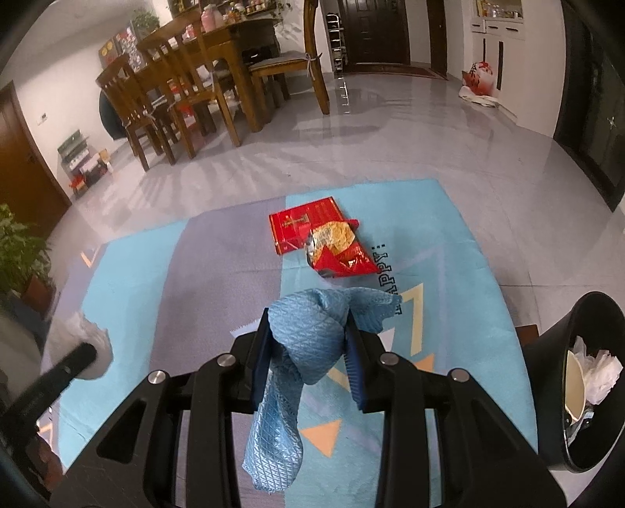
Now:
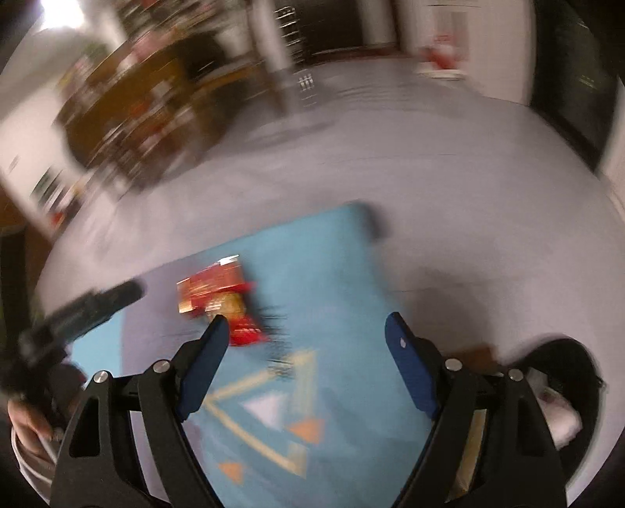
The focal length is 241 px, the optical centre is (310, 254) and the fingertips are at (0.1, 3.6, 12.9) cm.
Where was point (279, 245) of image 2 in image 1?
[371, 198]
